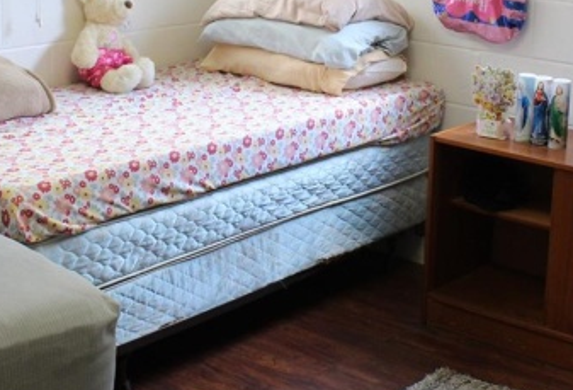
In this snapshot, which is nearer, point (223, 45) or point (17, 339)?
point (17, 339)

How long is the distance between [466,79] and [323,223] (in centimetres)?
82

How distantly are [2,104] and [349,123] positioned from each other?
3.68 ft

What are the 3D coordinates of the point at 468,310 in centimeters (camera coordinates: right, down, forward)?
(58, 37, 381)

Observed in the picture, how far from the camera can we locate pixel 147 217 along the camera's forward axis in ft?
10.7

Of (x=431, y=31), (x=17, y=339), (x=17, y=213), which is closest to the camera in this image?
(x=17, y=339)

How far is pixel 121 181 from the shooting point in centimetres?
316

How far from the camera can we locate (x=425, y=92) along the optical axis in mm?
4238

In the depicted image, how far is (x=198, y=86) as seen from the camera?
4.20m

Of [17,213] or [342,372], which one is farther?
[342,372]

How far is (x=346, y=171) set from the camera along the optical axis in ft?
12.9

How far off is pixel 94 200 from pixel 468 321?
137 cm

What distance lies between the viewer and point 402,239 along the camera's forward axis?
4.50 metres

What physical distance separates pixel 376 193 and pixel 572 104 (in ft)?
2.41

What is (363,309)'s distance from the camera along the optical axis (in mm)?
4033

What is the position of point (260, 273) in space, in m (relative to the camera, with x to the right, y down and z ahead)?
(-0.08, 0.24, 3.66)

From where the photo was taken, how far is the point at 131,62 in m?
4.15

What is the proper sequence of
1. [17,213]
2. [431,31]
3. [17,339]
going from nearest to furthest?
[17,339] → [17,213] → [431,31]

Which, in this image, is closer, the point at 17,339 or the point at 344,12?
the point at 17,339

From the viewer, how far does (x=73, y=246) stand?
3.06 m

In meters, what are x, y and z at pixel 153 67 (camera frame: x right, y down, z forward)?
(-0.48, -0.46, 4.23)

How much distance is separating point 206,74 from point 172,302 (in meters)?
1.28

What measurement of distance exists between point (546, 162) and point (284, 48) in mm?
1115
